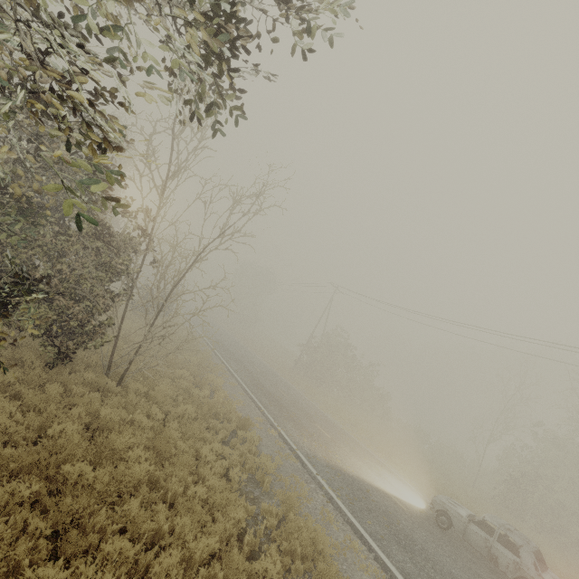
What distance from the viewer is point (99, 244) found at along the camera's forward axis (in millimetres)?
8406

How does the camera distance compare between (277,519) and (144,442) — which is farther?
(144,442)

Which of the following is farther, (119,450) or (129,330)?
(129,330)

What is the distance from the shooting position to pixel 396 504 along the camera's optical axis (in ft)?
36.8

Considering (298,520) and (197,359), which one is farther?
(197,359)

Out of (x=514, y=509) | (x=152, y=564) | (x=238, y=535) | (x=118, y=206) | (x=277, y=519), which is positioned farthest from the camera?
(x=514, y=509)

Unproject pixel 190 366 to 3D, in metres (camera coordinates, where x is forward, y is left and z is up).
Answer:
(15.14, 5.18, -4.05)

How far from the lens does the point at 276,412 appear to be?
15430mm

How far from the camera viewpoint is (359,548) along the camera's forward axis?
7824 millimetres

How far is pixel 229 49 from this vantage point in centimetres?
326

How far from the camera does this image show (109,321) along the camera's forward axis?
9.12m

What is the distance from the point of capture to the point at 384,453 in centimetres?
1869

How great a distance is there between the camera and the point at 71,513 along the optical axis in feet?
15.6

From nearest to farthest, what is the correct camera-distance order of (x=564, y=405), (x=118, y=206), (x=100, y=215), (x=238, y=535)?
(x=118, y=206) → (x=238, y=535) → (x=100, y=215) → (x=564, y=405)

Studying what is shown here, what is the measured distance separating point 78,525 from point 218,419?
22.1ft

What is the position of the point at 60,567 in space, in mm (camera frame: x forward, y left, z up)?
(3955, 3133, -3801)

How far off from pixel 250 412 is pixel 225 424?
3644 millimetres

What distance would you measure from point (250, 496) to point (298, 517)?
4.60ft

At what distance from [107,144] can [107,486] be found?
20.8 feet

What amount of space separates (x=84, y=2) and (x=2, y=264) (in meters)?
9.05

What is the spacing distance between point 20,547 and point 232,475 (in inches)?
183
